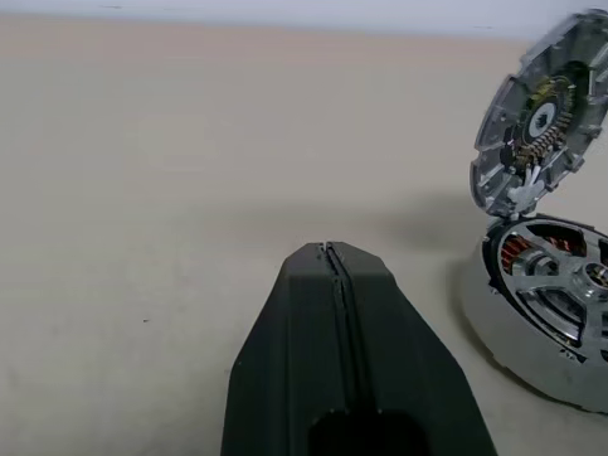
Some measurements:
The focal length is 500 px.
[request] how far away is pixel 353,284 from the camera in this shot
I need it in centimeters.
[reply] 7.5
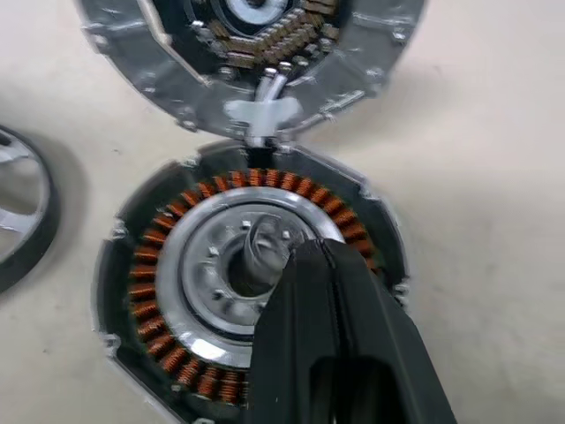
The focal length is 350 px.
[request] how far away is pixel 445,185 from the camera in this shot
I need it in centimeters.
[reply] 15.0
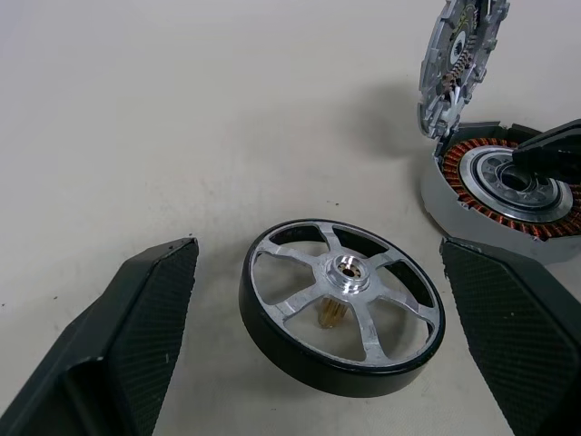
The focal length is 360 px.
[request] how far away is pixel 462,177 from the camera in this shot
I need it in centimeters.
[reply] 19.5
